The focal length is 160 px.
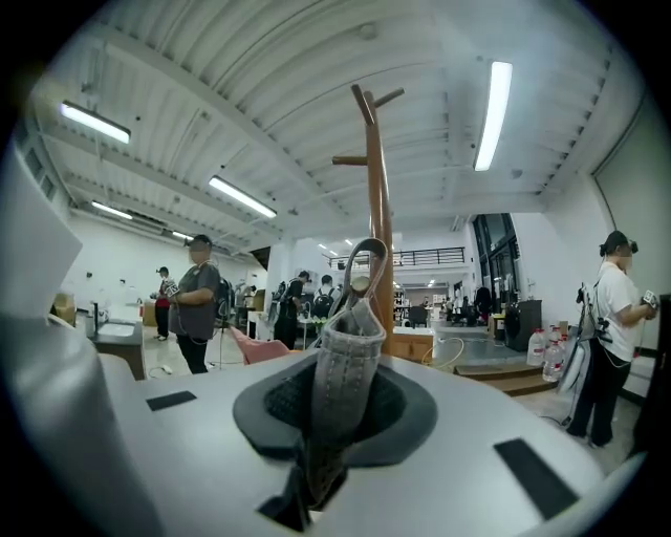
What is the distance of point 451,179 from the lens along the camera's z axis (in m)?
2.383

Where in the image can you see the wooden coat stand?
[377,199]

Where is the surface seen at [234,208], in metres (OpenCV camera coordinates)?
(-2.738, -1.592, 3.667)

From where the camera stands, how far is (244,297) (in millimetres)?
5117

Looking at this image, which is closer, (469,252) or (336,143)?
(336,143)

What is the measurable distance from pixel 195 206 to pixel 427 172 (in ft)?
18.089

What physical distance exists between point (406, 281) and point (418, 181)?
2711mm

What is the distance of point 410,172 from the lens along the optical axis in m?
2.449

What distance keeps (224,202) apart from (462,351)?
6.798 meters

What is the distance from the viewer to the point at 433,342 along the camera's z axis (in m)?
2.186

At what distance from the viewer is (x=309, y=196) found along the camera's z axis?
10.667 ft

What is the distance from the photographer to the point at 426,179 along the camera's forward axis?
8.516ft

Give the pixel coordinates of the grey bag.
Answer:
(342, 356)

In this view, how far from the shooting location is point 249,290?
5.139 metres

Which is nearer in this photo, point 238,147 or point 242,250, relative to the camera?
point 238,147

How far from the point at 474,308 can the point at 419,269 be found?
7.158ft

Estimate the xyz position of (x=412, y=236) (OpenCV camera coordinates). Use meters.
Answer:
(2.235, -0.919, 4.367)

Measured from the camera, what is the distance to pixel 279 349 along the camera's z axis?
4.651ft
